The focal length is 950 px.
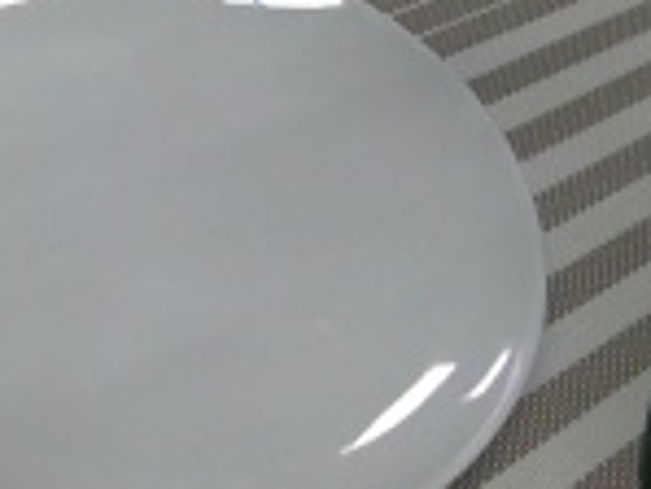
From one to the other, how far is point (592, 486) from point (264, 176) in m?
0.11

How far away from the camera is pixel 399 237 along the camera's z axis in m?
0.26

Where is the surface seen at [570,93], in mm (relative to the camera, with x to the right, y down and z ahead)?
(76, -48, 325)

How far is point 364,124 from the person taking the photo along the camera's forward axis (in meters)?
0.28

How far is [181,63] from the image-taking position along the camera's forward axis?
278 mm

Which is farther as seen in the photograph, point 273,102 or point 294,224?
point 273,102

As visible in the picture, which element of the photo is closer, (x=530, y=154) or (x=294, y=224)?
(x=294, y=224)

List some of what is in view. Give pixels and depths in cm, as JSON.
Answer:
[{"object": "plate", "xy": [137, 246], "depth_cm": 23.6}]

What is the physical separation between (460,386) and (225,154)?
0.09 metres

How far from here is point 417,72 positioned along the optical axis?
286 millimetres

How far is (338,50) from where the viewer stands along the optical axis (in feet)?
0.95

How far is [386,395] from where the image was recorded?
0.734 feet

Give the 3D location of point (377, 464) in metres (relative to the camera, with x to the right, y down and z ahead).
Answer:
(0.010, 0.047, 0.206)

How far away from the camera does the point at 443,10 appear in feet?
1.10

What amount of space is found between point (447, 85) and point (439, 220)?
45 millimetres

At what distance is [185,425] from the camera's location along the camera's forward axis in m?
0.21

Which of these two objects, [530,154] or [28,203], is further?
[530,154]

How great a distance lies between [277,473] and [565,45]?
201mm
